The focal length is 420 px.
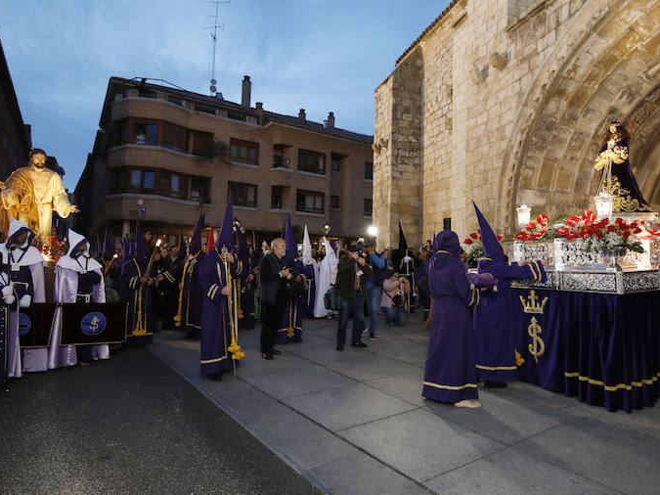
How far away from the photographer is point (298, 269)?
9066 millimetres

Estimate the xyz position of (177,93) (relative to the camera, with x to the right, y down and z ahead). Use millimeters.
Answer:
(-9819, -9996, 27966)

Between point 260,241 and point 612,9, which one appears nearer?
point 612,9

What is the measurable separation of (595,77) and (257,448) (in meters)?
9.60

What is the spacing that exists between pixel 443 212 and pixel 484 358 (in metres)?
10.1

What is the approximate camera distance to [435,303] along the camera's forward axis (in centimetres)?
476

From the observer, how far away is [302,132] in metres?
30.1

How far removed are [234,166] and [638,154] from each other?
23244 mm

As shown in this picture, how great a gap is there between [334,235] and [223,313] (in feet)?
84.7

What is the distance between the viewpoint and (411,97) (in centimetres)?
1672

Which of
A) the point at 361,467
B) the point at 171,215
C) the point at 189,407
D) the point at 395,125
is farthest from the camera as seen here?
the point at 171,215

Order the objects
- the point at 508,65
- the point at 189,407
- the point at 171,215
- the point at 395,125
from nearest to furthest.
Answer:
the point at 189,407
the point at 508,65
the point at 395,125
the point at 171,215

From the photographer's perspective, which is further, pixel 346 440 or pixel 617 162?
pixel 617 162

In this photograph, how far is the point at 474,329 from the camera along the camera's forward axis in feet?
17.2

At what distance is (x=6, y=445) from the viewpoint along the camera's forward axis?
3.80 m

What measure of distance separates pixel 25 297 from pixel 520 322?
649 centimetres

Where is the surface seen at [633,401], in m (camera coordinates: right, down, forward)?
(3.09, 1.57, 4.08)

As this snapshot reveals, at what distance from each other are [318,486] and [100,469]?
1727 mm

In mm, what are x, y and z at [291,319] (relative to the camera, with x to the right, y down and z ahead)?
(-699, 1348, 7953)

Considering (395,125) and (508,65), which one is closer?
(508,65)

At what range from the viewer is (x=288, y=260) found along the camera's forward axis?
24.9ft

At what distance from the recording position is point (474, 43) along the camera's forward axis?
38.3 ft

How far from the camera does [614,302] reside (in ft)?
13.4
